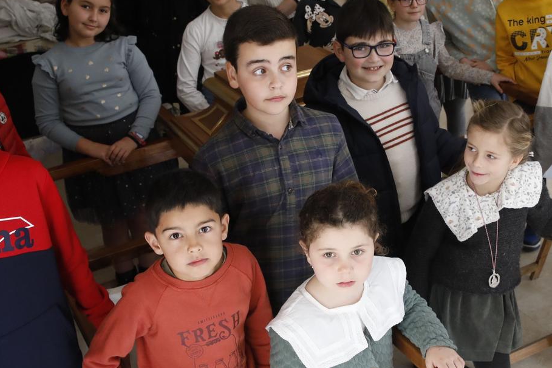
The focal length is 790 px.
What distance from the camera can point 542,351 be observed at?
103 inches

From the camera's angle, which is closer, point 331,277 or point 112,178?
point 331,277

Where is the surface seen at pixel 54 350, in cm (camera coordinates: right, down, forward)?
(-46, 35, 172)

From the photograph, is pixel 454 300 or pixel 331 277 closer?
pixel 331 277

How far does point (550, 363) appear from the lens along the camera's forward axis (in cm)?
257

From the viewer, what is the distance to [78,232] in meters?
3.89

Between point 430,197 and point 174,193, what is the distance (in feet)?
2.21

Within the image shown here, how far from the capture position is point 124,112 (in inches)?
108

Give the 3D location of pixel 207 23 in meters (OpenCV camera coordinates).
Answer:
(-0.24, -0.58, 2.89)

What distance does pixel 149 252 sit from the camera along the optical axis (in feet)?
9.13

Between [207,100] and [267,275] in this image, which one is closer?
[267,275]

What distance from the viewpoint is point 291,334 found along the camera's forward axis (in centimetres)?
155

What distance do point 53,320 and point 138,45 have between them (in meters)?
2.26

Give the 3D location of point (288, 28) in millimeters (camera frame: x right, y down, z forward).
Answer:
(30, -343, 1747)

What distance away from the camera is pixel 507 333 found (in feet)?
6.64

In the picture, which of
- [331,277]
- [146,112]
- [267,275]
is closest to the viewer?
[331,277]

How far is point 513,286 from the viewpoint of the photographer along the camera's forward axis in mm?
1988

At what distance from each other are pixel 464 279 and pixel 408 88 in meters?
0.54

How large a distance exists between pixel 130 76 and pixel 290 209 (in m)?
1.13

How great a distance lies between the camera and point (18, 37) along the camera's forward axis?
5.10m

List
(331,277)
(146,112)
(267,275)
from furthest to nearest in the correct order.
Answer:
(146,112)
(267,275)
(331,277)

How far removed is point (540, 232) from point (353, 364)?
0.62m

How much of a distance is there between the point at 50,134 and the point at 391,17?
3.99ft
